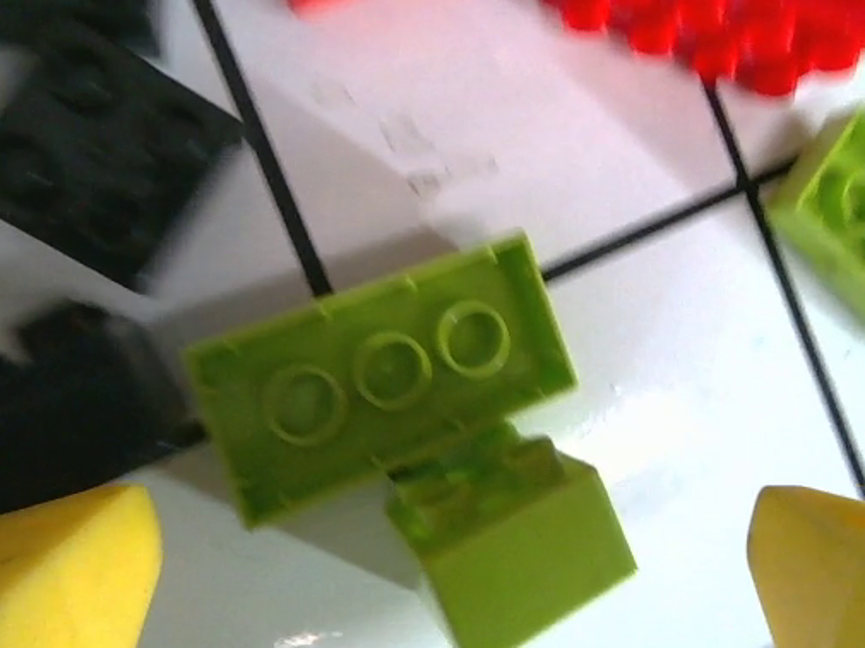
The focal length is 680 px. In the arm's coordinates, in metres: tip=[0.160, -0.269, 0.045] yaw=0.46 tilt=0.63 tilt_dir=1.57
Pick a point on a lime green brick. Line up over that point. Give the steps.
Lime green brick: at (377, 371)
Going straight down, the gripper lands at: (422, 494)
Offset right in the image ~ -0.004 m
Offset up in the image ~ 0.019 m
Image right, in the arm's axes = (cos(yaw), sin(yaw)) = (cos(0.46), sin(0.46)) = (0.896, 0.444)
Image up, in the arm's axes = (-sin(yaw), cos(yaw)) = (-0.444, 0.896)
Move = offset right * image right + offset up * image up = -0.004 * (0.896, 0.444) + 0.019 * (-0.444, 0.896) = (-0.012, 0.015) m
New position = tip + move = (0.160, -0.269) + (-0.012, 0.015) = (0.148, -0.254) m
Length of the move = sqrt((-0.012)**2 + 0.015**2) = 0.019 m
Lined up before moving (within 0.02 m)? 0.019 < 0.02, so yes
